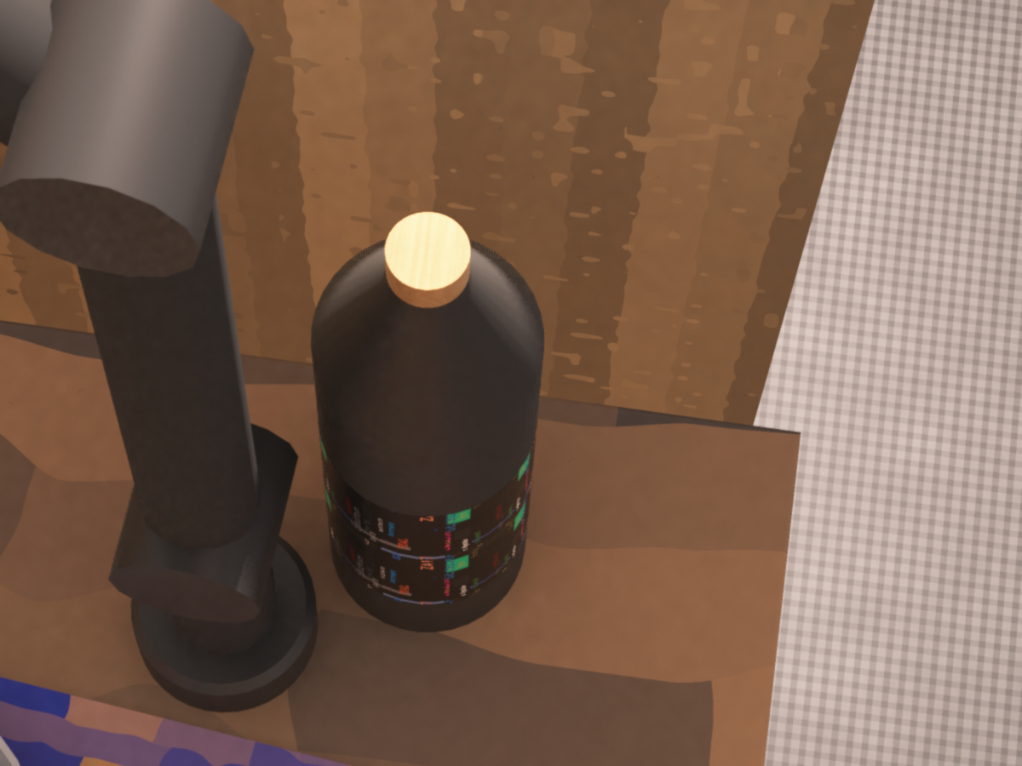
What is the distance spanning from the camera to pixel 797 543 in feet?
7.55

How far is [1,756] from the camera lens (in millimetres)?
1229

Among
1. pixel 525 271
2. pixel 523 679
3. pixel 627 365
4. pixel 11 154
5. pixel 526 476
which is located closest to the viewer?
pixel 11 154

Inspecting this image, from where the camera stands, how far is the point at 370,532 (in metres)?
1.18

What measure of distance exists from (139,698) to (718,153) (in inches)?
18.51

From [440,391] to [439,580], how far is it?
183 millimetres

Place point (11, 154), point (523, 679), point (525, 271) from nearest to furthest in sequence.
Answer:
1. point (11, 154)
2. point (523, 679)
3. point (525, 271)

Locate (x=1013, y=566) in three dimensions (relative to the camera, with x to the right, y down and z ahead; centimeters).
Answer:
(39.8, 14.5, 229.8)

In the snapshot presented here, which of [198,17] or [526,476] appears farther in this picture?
[526,476]

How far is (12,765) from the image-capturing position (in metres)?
1.23

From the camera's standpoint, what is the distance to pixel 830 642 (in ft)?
7.45

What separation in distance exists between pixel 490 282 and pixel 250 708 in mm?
297

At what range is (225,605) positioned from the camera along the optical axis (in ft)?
3.75

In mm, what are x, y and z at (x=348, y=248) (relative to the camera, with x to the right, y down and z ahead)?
(-97, -80, 1734)

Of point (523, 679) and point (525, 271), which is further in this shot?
point (525, 271)

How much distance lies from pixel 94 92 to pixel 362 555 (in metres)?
0.44

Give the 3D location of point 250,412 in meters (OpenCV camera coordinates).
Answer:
(-0.119, 0.013, 1.327)

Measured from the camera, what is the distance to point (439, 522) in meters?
1.15

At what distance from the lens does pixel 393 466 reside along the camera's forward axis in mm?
1100

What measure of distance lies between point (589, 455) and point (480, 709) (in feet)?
0.42

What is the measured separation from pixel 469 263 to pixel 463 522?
16.8cm

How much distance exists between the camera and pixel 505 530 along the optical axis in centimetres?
120.6
